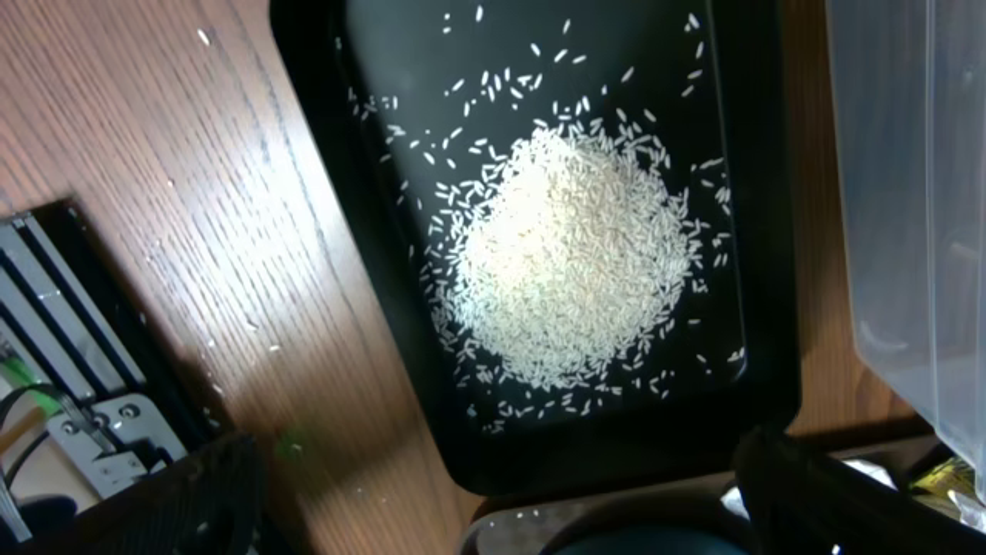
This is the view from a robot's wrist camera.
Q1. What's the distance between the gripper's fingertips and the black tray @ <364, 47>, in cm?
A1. It's 20.0 centimetres.

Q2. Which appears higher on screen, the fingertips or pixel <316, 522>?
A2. In the picture, the fingertips appear higher than pixel <316, 522>.

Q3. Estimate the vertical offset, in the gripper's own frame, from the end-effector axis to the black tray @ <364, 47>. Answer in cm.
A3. You'd move 6.7 centimetres up.

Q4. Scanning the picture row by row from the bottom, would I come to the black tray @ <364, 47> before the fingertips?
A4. No.

